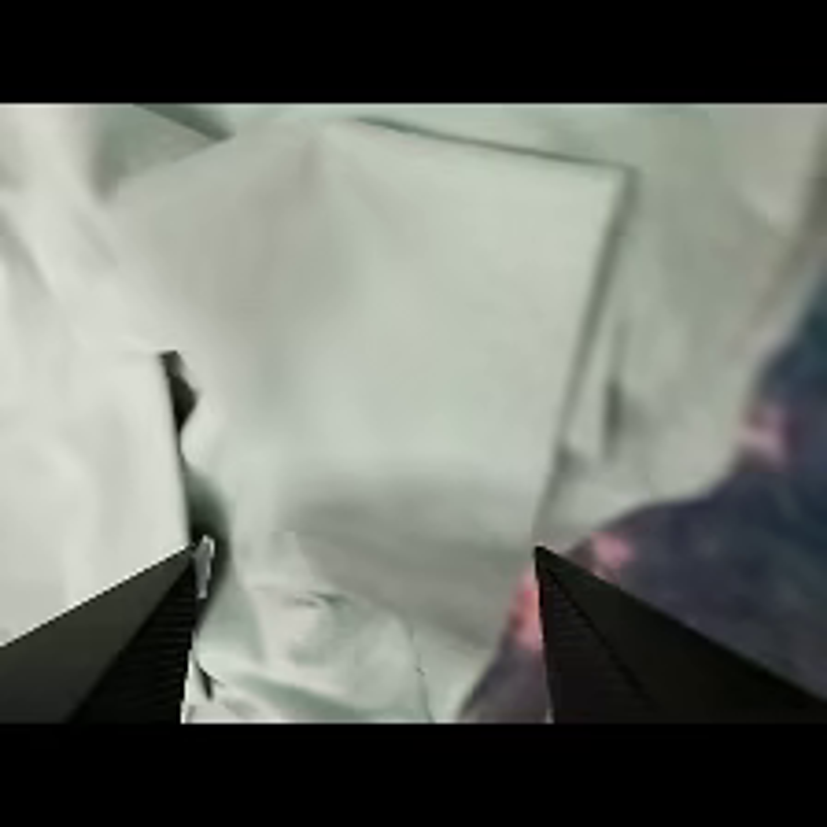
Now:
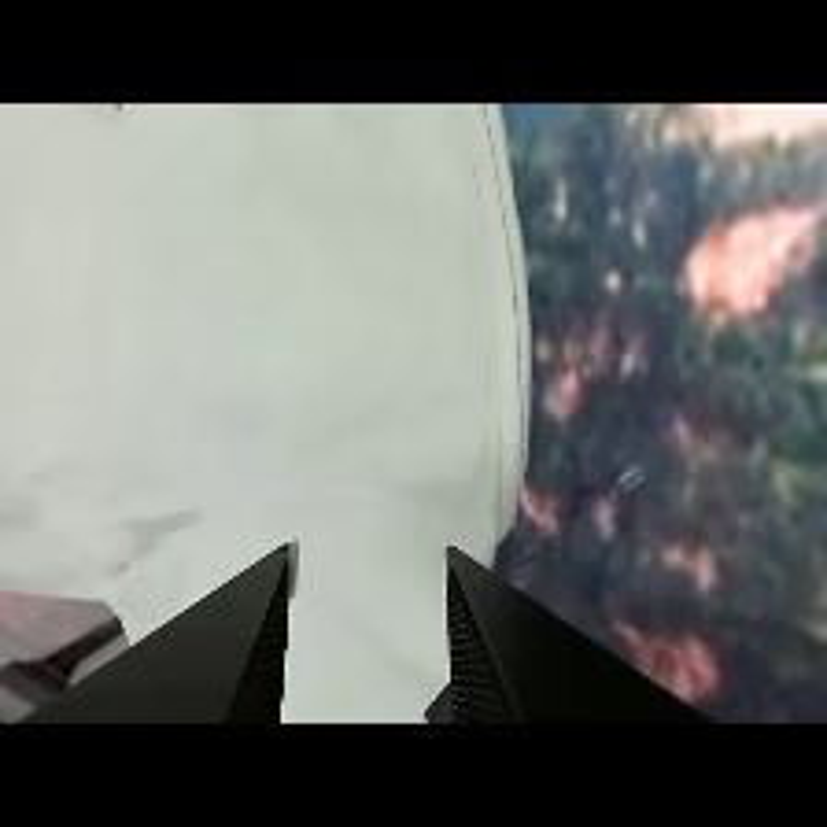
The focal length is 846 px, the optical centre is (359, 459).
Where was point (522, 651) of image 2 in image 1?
on the gripper
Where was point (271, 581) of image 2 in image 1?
on the gripper
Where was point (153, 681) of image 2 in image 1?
on the gripper
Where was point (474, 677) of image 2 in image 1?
on the gripper
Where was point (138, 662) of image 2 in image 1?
on the gripper
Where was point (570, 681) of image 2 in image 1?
on the gripper
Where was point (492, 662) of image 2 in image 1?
on the gripper
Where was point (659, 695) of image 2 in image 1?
on the gripper
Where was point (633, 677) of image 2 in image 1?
on the gripper
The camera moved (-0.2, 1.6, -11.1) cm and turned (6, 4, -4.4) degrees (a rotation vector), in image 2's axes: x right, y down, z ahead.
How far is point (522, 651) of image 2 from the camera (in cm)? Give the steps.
Same point in image 1: it moves with the camera, so can't triangulate
Depth by eye ≈ 14.2 cm
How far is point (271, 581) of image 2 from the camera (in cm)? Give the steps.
Same point in image 1: it moves with the camera, so can't triangulate
Depth by eye ≈ 17.2 cm
